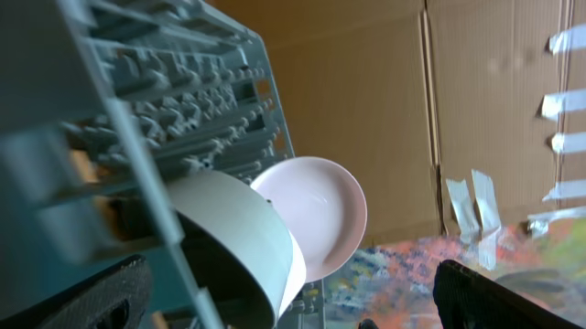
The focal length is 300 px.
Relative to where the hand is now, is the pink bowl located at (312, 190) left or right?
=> right
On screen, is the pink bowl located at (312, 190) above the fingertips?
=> yes
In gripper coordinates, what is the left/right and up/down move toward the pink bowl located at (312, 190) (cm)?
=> right: 2.6; down: 14.4
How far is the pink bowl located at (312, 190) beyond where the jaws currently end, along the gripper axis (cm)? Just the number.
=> 29.1
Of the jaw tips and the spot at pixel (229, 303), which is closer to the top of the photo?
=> the jaw tips
